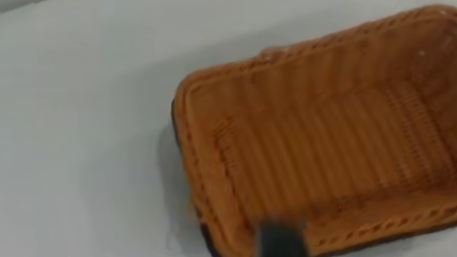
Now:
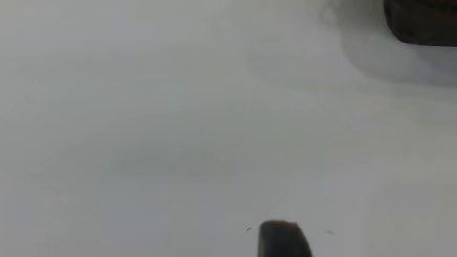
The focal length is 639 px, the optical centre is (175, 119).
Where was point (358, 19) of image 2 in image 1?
[194, 252]
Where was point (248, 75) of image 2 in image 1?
out of view
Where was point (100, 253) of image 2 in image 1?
out of view
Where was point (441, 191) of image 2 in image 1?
out of view
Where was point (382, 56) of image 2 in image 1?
out of view
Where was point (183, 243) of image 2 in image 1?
out of view
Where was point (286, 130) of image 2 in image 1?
out of view
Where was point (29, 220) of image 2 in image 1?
out of view
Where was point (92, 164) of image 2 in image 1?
out of view
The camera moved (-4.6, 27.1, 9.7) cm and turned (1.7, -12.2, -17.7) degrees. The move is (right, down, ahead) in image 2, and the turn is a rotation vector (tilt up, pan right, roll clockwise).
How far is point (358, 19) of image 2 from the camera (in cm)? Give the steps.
Same point in image 1: (194, 252)
Lens distortion: small
Without the rotation = (194, 252) rotated by (-1.7, 12.2, 17.7) degrees = (285, 296)
Parallax in y = 296 - 19 = 277 px
Pixels from centre = 296 - 119 = 177 px
Depth = (focal length · move down - pixels from centre · move ahead) / parallax = (639 · 27.1 - 177 · 9.7) / 277 = (17316.9 - 1716.9) / 277 = 15600 / 277 = 56.3 cm
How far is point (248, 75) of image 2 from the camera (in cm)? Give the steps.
Same point in image 1: out of view, so can't triangulate
Depth by eye ≈ 54.0 cm
